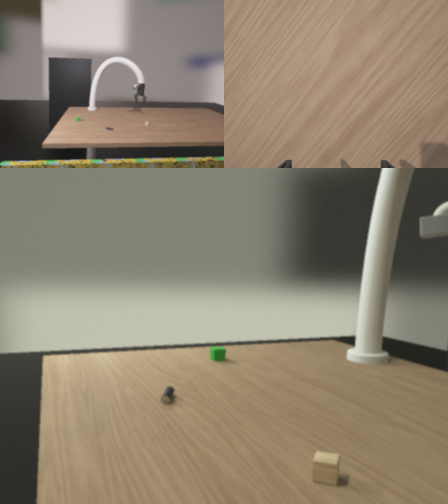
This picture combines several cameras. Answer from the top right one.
The camera sees pixel (247, 81) at a depth of 0.249 m.
The photo places pixel (227, 164) at a depth of 0.262 m.
In this image, the depth of pixel (350, 106) is roughly 0.252 m.
The vector from pixel (431, 116) to pixel (350, 106) has a length of 0.106 m.
Pixel (431, 116) sits 0.253 m from the camera.
